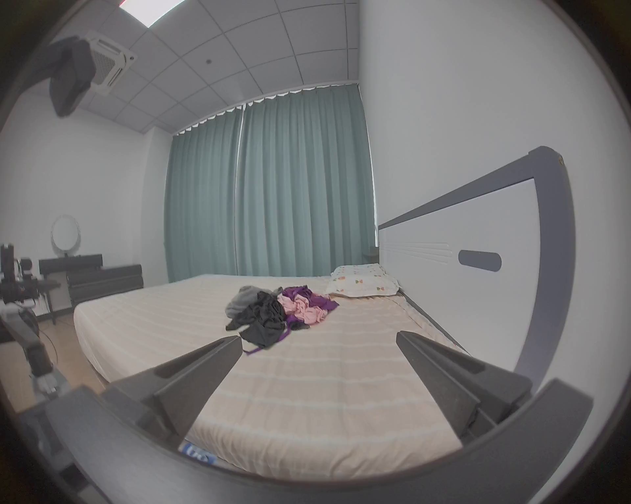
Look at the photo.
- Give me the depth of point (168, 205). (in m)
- 2.32 m.
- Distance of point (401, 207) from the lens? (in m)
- 0.91 m.
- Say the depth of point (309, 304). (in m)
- 0.71 m.
